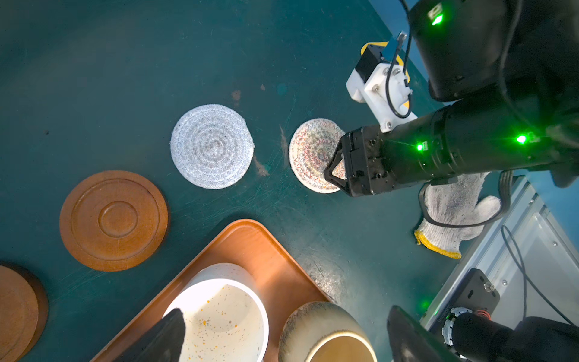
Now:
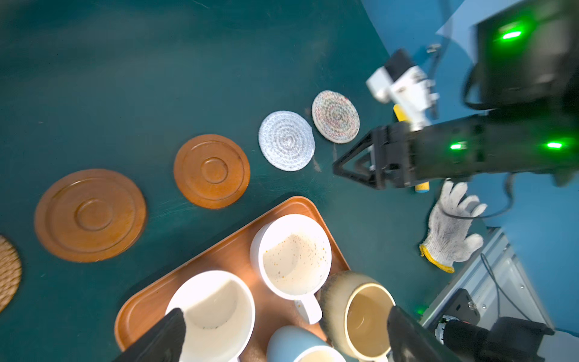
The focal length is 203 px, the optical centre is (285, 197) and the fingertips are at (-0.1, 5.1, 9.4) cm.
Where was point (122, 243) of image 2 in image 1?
[18, 346]
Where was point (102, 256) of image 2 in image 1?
out of view
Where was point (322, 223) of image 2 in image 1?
[277, 244]
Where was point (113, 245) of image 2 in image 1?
[8, 351]
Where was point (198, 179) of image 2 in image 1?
[98, 237]
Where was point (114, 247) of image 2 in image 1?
[10, 353]
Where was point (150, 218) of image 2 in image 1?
[52, 302]
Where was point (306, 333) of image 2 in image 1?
out of view
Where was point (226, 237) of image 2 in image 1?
[152, 300]
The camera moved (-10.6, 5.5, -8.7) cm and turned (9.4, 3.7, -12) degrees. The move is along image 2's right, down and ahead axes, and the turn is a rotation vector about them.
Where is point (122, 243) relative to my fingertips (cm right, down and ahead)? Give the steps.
In image 1: (18, 346)
Lens distortion: small
Without the rotation = (18, 346) rotated by (-9.4, -3.7, 12) degrees = (-99, 345)
Parallax in x = -99 - 122 = -221 px
Pixels from centre = -99 - 285 = -384 px
Depth = (focal length * move right - pixels from centre * move ahead) / parallax = (203 * (-10.6) - (-384) * (-8.7)) / (-221) = (-2151.8 - 3340.8) / (-221) = -5492.6 / (-221) = 24.9 cm
Right of the camera ≈ -20.1 cm
Down from the camera ≈ 5.1 cm
Offset = (right, down, depth) - fingertips = (-20.1, 5.1, 24.9) - (-0.1, 5.1, 9.4) = (-20.0, 0.0, 15.5) cm
If I closed now, would that point be between the fingertips? no
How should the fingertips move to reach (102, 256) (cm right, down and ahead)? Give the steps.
In image 1: out of view, so can't triangulate
Estimated depth ≈ 24.4 cm
Right of the camera ≈ -22.0 cm
Down from the camera ≈ 6.6 cm
Offset = (right, down, depth) - fingertips = (-22.0, 6.6, 24.4) - (-0.1, 5.1, 9.4) = (-21.9, 1.5, 15.0) cm
If I closed now, would that point be between the fingertips? no
